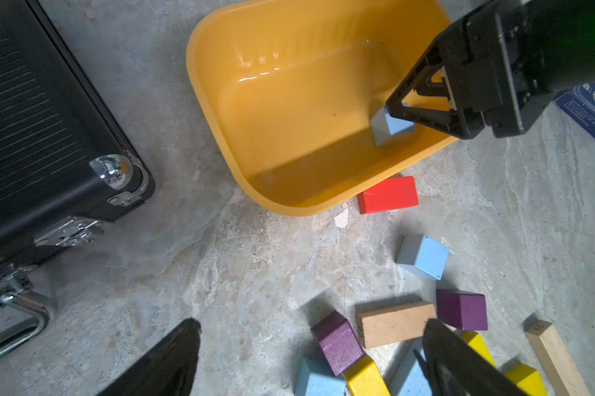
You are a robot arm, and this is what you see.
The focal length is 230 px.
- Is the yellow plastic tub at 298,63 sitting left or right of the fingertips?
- Left.
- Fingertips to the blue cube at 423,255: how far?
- Approx. 6.0in.
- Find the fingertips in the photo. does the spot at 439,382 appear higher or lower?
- Lower.
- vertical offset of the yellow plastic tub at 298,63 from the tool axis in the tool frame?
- 4.0in up.
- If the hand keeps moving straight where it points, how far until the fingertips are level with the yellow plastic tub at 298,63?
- Approx. 8.6in.
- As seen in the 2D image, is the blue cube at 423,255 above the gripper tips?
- Yes.
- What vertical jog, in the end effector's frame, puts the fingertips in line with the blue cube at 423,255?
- 1.9in down.
